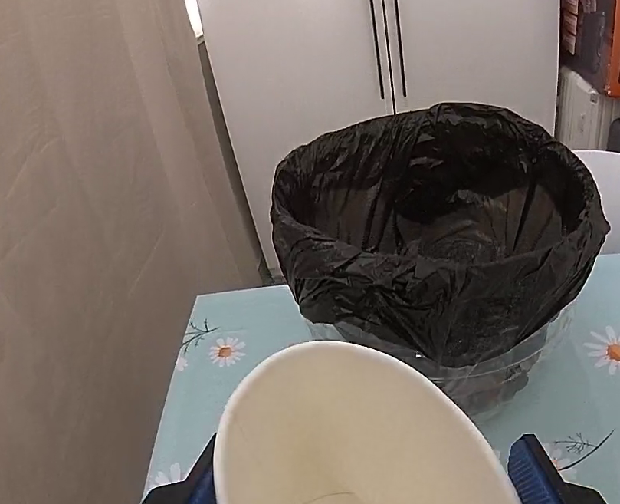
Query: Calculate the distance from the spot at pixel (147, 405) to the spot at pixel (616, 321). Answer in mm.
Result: Around 738 mm.
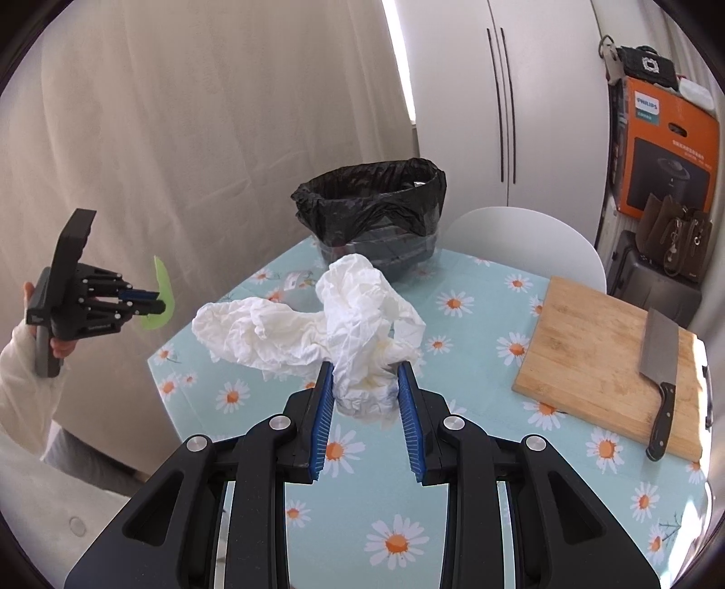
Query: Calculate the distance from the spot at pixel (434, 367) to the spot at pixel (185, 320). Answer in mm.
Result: Around 729 mm.
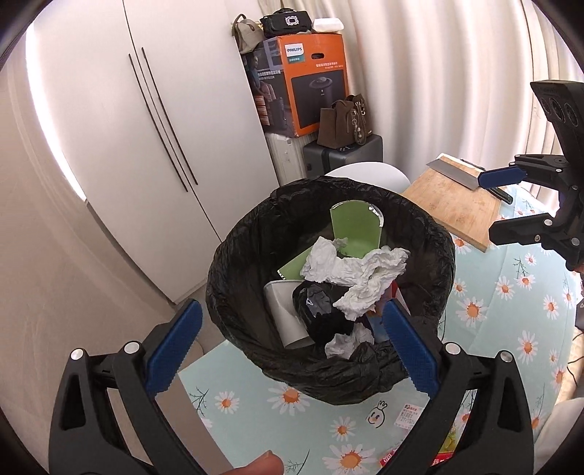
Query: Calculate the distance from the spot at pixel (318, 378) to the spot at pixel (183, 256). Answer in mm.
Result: Around 1286 mm.
